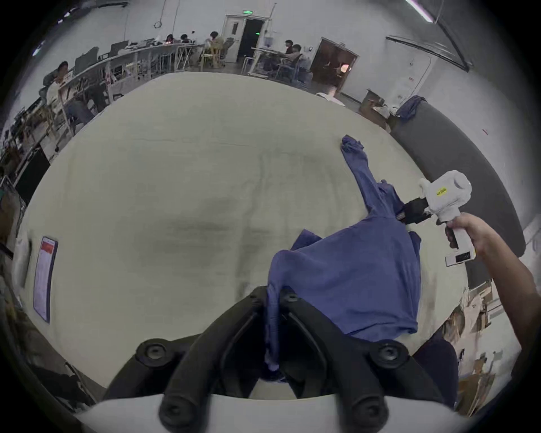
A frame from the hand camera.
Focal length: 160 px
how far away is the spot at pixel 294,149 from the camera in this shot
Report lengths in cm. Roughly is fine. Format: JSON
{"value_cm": 40}

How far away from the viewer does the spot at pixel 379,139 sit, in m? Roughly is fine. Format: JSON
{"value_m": 0.81}

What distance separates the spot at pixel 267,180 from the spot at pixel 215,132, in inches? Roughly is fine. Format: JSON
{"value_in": 8}

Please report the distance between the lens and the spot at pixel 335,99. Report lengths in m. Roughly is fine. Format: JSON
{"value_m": 1.33}

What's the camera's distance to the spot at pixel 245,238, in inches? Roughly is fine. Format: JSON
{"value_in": 9}

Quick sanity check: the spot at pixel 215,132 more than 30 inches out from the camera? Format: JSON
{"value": false}

